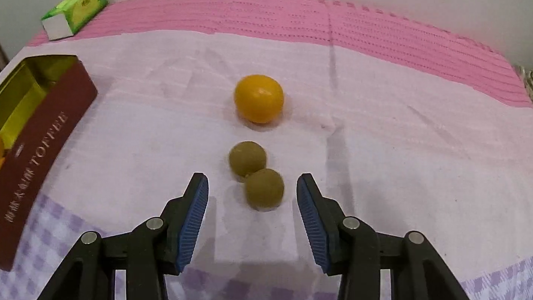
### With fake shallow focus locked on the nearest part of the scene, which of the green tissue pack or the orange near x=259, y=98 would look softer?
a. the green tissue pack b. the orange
a

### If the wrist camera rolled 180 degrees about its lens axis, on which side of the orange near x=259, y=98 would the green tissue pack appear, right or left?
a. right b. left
a

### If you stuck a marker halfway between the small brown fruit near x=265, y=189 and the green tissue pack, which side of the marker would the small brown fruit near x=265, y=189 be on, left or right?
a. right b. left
a

